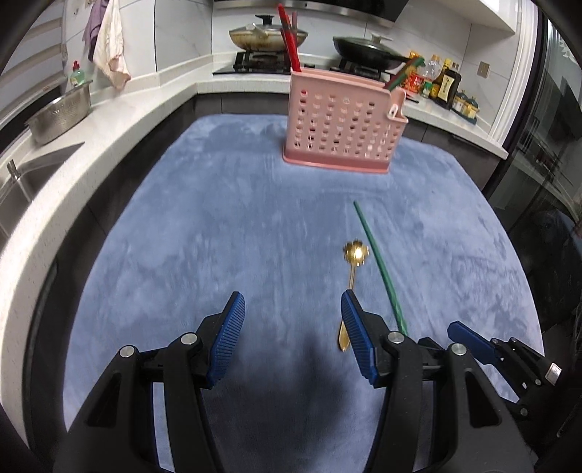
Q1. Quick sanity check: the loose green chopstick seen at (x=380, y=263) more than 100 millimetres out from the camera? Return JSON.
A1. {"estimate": true}

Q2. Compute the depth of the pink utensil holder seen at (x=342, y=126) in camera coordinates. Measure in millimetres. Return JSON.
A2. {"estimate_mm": 292}

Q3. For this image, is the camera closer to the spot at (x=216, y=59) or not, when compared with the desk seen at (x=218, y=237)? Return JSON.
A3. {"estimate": false}

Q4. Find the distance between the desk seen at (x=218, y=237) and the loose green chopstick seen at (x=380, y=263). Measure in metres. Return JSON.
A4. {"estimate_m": 0.185}

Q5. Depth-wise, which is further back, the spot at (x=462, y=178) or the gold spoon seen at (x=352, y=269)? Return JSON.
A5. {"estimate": "spot at (x=462, y=178)"}

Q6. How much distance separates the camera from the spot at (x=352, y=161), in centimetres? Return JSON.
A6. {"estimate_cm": 33.9}

